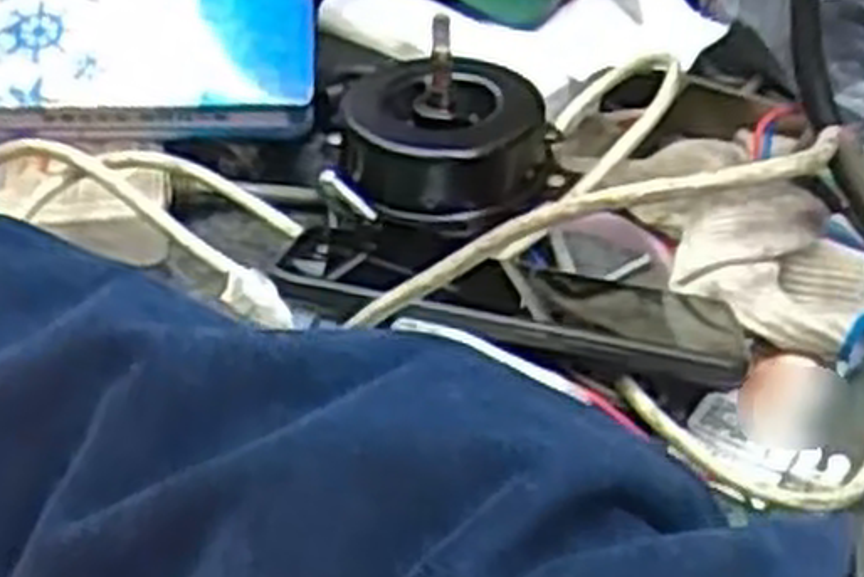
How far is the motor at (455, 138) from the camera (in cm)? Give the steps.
Opposite edges: (442, 16), (442, 229)
Physical size ≈ 8.3 cm
Size in pixels = 229 - 16 = 213 px
Focal length ≈ 1320 px
Depth = focal length · physical size / size in pixels = 1320 · 8.3 / 213 = 51.4 cm
